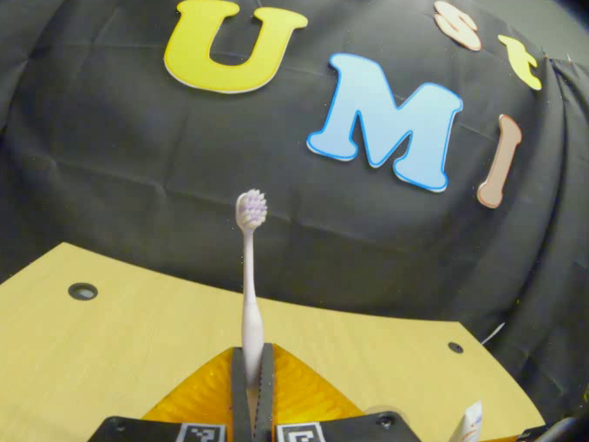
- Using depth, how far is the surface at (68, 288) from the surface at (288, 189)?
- Best guess: 54.6 cm.
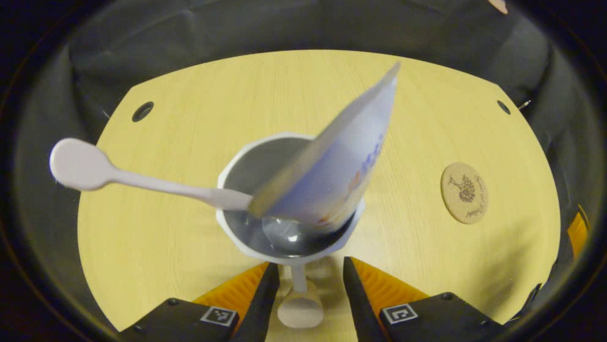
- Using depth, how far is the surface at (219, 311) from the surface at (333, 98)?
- Best guess: 32.0 cm.
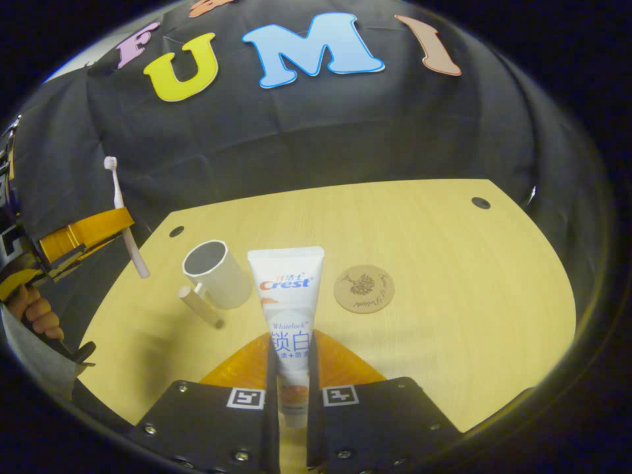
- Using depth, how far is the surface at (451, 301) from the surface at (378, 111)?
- Best guess: 52.7 cm.
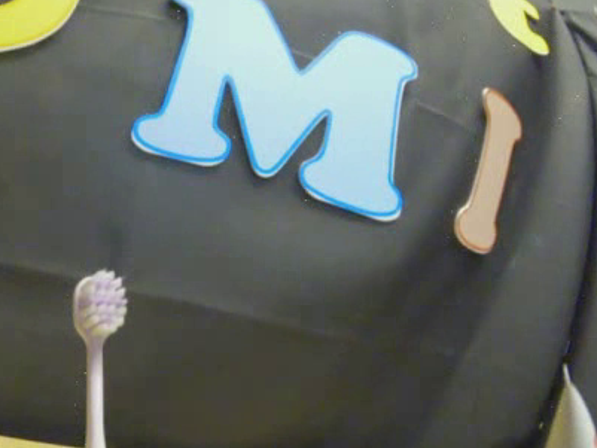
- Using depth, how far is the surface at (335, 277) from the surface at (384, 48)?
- Best guess: 43.6 cm.
